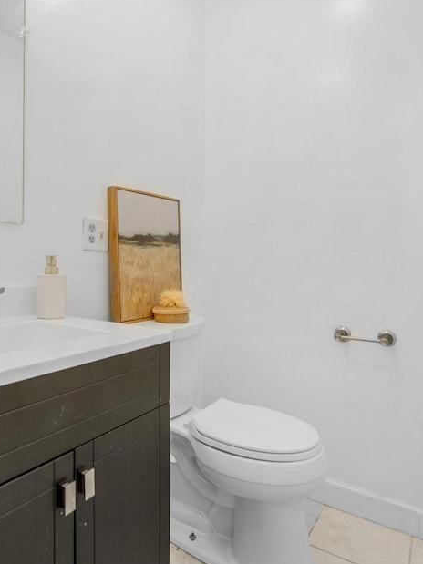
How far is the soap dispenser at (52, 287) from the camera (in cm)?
118.8
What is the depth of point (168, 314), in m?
1.554
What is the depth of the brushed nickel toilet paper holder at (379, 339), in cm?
162.1
